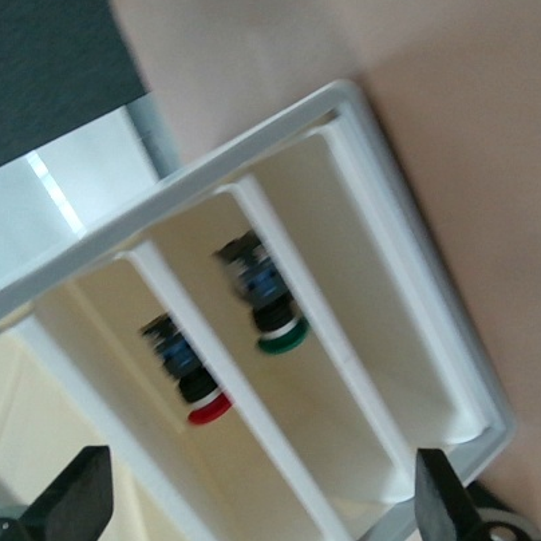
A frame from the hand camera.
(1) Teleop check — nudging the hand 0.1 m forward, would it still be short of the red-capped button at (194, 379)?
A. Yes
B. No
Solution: A. Yes
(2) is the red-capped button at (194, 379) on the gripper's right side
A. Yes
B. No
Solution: B. No
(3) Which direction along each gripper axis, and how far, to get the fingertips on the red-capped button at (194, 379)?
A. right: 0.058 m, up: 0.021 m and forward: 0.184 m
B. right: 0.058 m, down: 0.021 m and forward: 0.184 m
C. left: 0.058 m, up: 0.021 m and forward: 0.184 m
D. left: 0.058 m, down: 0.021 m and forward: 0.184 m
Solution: D. left: 0.058 m, down: 0.021 m and forward: 0.184 m
